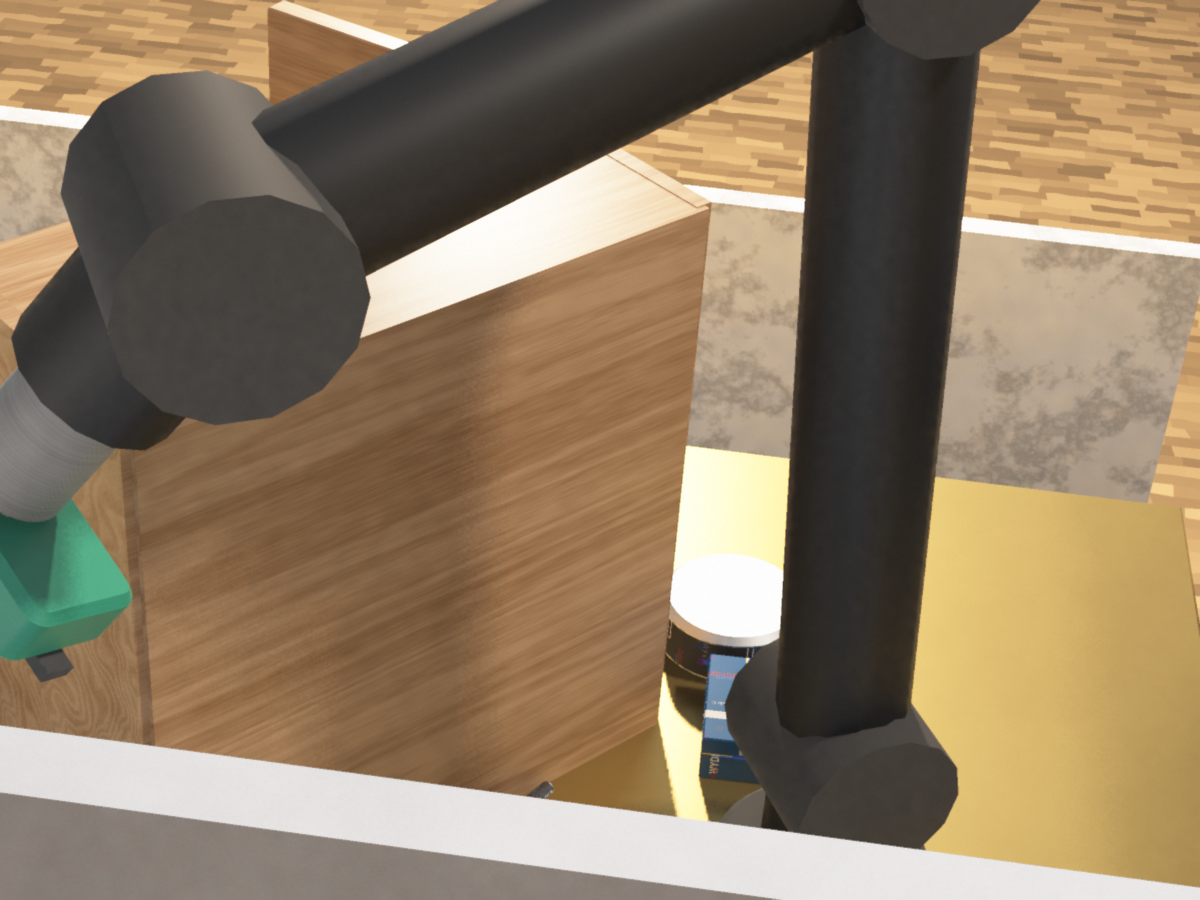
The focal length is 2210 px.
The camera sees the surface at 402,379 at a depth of 97 cm.
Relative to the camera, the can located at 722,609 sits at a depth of 127 cm.
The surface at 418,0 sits 418 cm from the camera.
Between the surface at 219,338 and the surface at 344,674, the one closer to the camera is the surface at 219,338.
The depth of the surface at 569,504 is 109 cm.
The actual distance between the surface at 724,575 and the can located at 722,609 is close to 3 cm.
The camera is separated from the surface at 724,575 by 130 cm.
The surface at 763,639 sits 126 cm from the camera.
